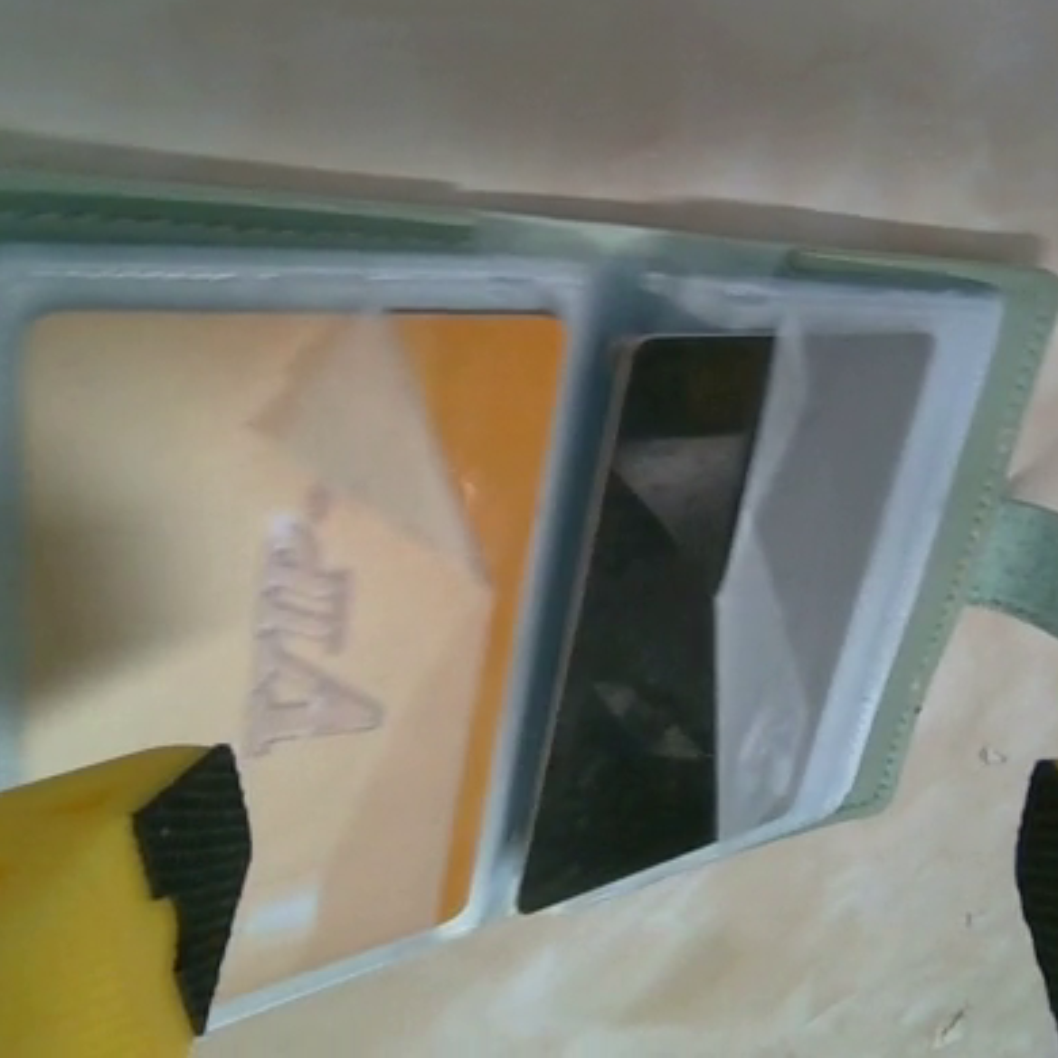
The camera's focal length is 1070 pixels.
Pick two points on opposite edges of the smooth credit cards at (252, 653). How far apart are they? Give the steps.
Real span ≈ 5.3 cm
Edge pixels: (19, 648), (507, 659)
Span in the image = √((507 - 19)² + (659 - 648)²) = 488 px
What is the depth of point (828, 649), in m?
0.168
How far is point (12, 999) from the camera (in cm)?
6.1
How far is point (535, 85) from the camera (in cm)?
11.4
